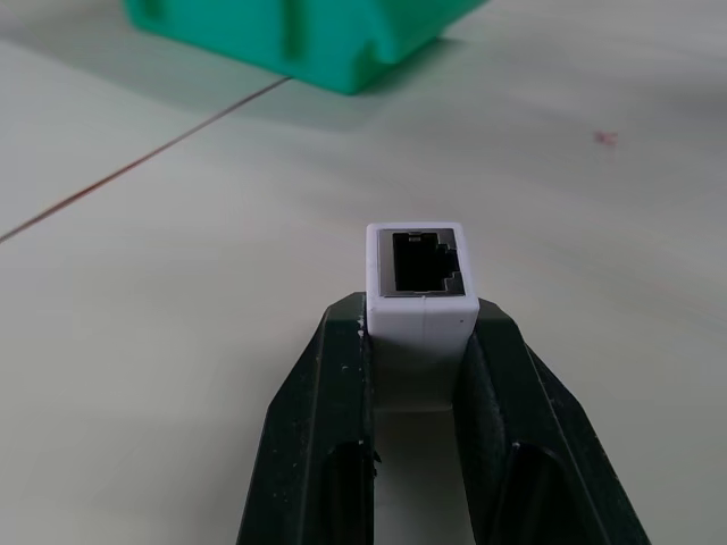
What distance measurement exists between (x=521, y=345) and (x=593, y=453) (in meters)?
0.018

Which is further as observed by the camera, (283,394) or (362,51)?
(362,51)

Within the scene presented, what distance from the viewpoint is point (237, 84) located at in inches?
7.75

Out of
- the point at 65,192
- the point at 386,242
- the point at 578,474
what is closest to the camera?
the point at 578,474

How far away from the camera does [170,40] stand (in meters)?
0.225

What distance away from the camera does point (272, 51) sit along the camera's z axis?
190mm

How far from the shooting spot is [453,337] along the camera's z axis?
0.074m

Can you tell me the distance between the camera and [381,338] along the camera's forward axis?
75 mm

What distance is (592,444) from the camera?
61 mm

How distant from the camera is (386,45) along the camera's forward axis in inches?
6.33

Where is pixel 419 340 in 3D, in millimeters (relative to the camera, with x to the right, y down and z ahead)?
(9, 11, 75)

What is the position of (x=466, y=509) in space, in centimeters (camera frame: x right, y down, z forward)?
(1.7, 3.9, 7.4)

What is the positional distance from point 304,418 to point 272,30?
0.171 meters

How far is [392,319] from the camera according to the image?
0.072 metres

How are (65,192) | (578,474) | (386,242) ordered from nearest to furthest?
(578,474)
(386,242)
(65,192)

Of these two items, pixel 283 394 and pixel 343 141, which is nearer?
pixel 283 394

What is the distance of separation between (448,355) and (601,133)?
0.487ft

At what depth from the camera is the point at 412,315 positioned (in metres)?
0.072

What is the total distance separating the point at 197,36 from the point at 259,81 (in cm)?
4.4

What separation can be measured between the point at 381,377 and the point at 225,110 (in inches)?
5.73

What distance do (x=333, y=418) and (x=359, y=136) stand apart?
0.131 metres

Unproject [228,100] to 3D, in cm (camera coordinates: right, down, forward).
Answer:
(-5.7, -7.3, 18.8)

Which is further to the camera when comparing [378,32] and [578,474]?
[378,32]
